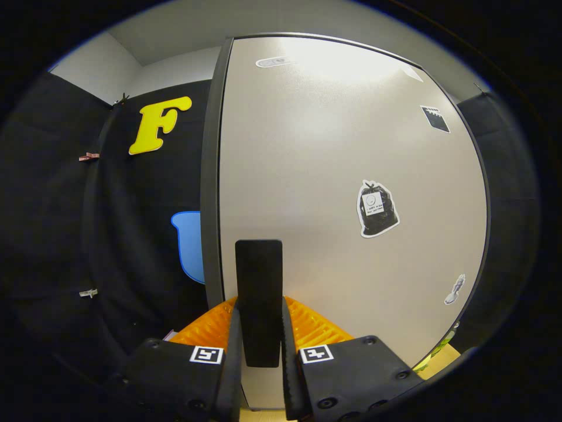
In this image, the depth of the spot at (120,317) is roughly 45 centimetres.
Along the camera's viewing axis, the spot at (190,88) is 59 centimetres out.
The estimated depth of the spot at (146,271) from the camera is 53 centimetres.
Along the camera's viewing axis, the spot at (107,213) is 51 centimetres out.
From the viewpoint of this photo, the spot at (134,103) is 56 centimetres away.
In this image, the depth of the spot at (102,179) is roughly 52 centimetres.
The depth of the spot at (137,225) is 54 centimetres.
